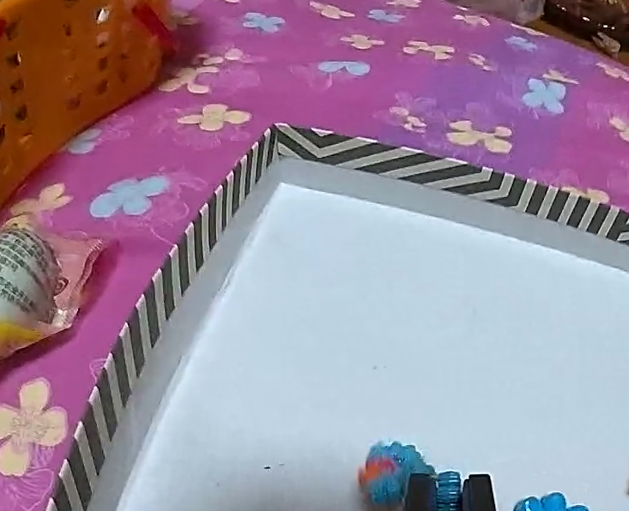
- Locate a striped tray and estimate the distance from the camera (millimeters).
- (170, 286), 193 mm
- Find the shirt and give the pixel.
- I can't see the shirt here.
